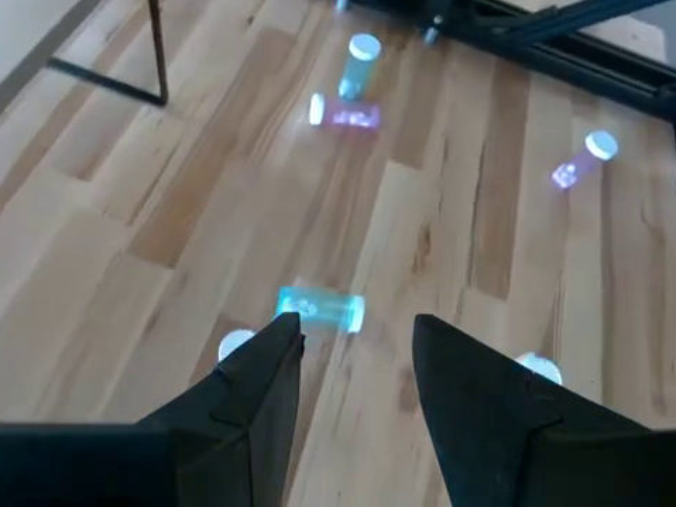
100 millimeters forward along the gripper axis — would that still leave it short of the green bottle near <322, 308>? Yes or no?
Yes.
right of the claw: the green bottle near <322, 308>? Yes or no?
No.
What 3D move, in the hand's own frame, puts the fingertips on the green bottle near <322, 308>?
Left: 12 millimeters / down: 100 millimeters / forward: 216 millimeters.
